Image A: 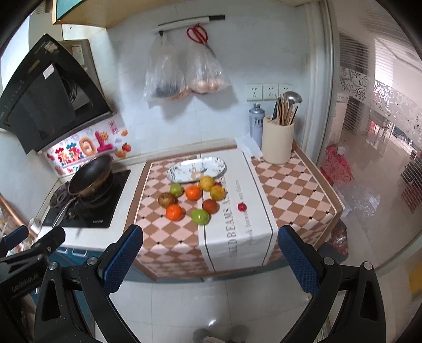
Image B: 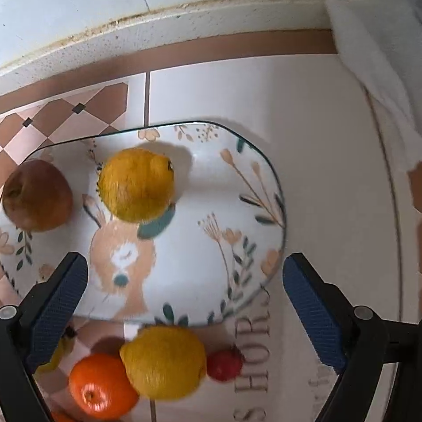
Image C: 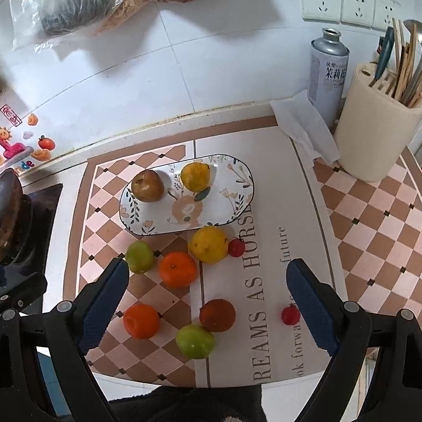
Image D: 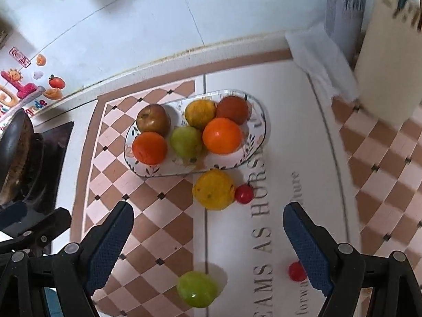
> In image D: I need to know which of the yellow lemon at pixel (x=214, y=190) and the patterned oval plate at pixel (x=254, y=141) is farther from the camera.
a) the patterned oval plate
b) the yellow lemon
a) the patterned oval plate
